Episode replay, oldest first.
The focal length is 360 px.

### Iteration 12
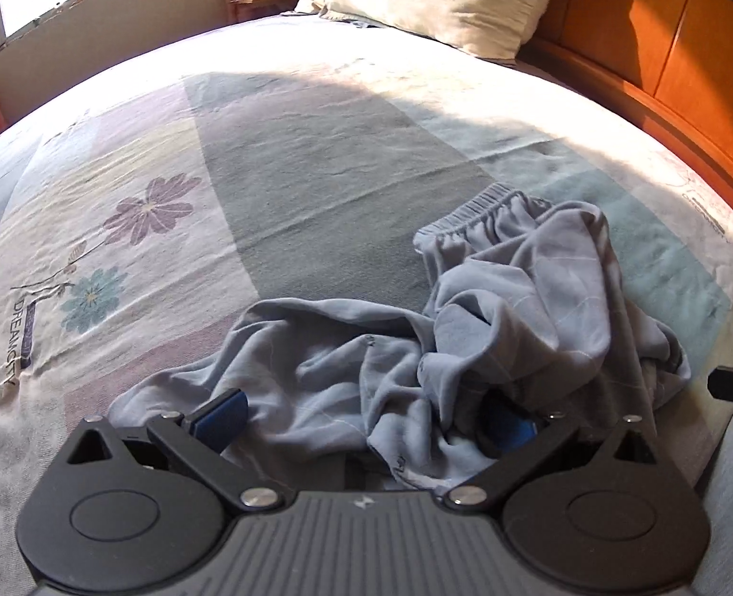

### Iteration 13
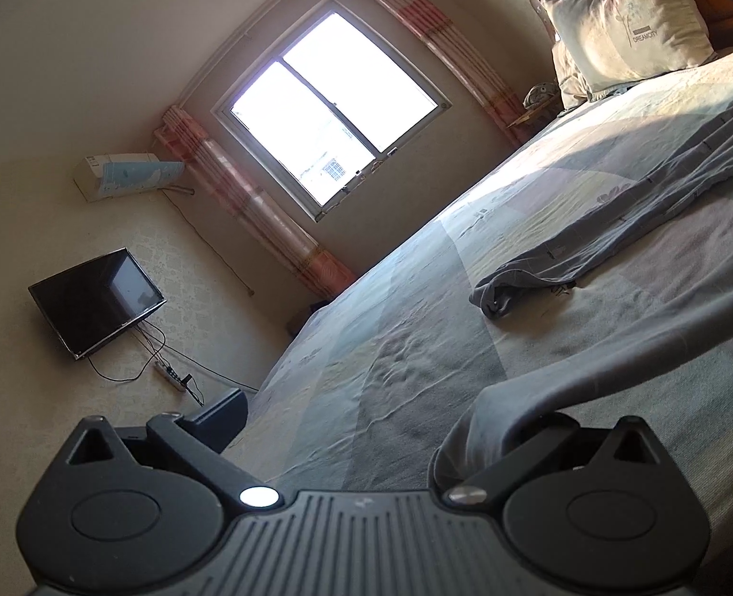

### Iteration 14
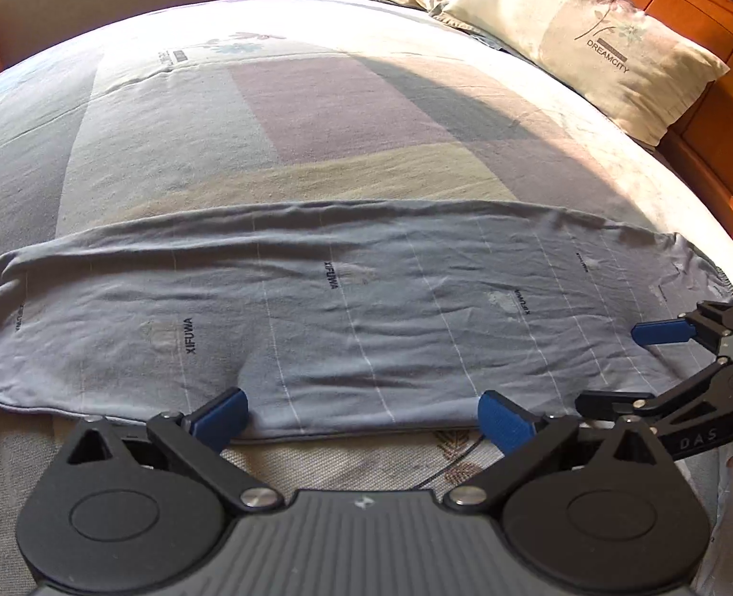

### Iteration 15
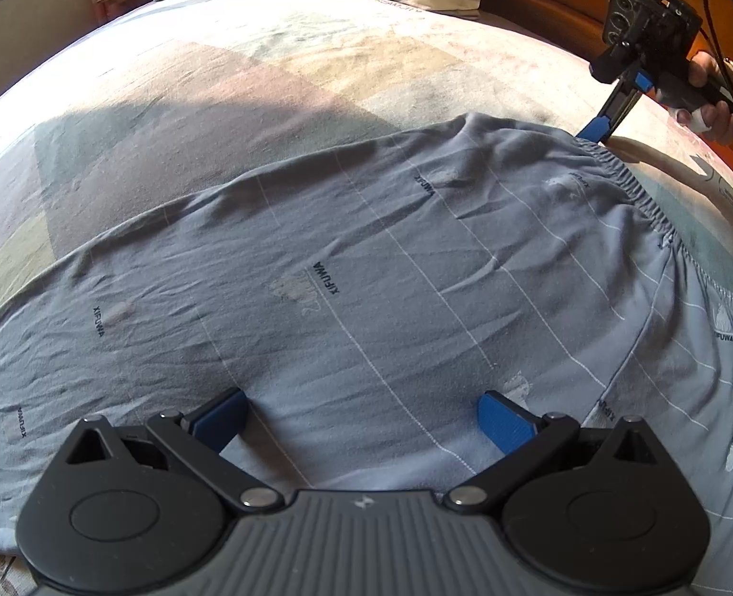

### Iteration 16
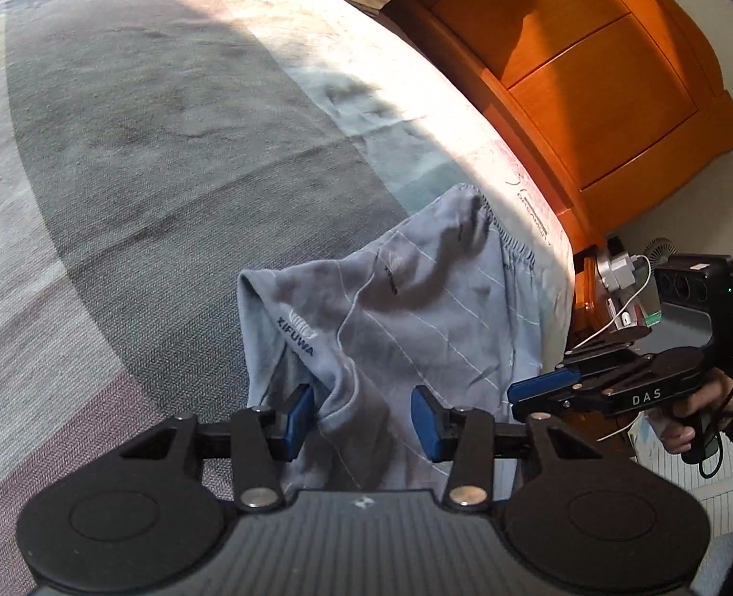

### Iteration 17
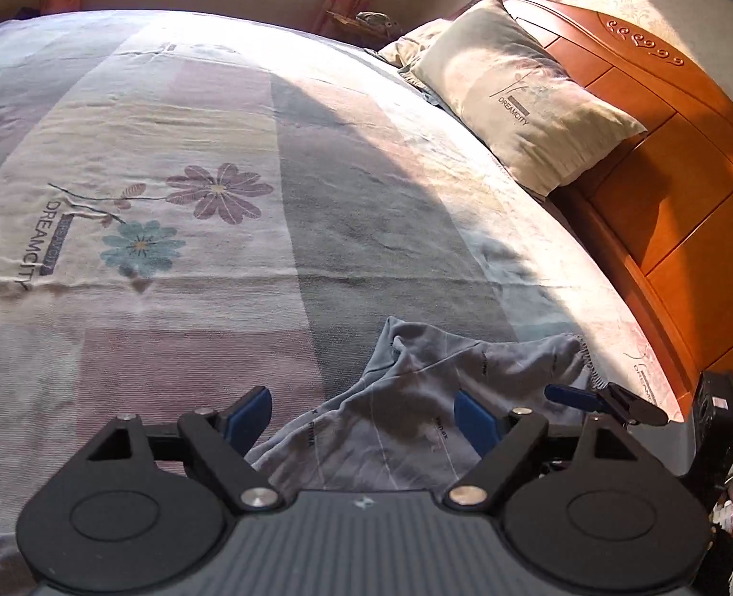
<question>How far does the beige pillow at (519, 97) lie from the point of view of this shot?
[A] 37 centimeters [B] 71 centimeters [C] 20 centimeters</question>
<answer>[B]</answer>
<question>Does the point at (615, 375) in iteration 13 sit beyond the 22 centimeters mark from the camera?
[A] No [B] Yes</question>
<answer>[A]</answer>
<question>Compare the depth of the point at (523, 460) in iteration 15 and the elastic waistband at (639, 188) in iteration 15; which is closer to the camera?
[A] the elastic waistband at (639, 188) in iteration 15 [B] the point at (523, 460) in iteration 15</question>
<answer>[B]</answer>
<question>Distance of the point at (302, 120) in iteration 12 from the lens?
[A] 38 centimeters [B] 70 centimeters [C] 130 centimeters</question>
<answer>[A]</answer>
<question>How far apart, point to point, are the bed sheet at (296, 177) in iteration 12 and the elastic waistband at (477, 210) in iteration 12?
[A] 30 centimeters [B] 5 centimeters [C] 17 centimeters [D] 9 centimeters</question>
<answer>[C]</answer>
